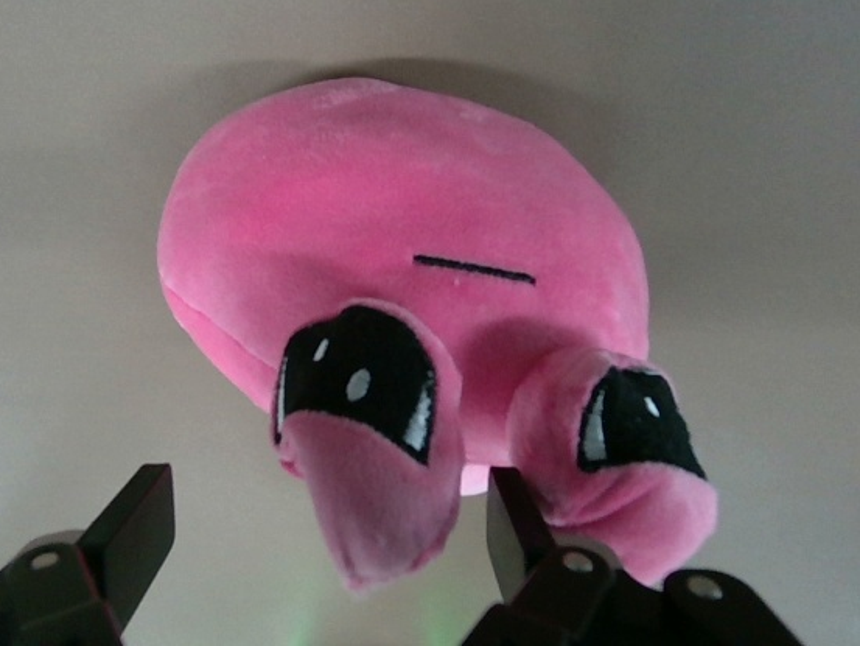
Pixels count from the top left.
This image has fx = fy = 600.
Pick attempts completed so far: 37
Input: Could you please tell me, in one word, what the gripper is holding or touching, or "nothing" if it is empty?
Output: Nothing
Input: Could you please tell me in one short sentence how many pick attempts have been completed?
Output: So far, 37 pick attempts have been completed.
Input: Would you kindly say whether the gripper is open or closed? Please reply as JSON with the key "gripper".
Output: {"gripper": "open"}
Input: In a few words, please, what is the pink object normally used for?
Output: Cuddling, play or decoration
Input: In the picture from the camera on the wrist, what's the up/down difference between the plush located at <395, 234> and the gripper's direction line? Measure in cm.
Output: 7.4 centimetres up.
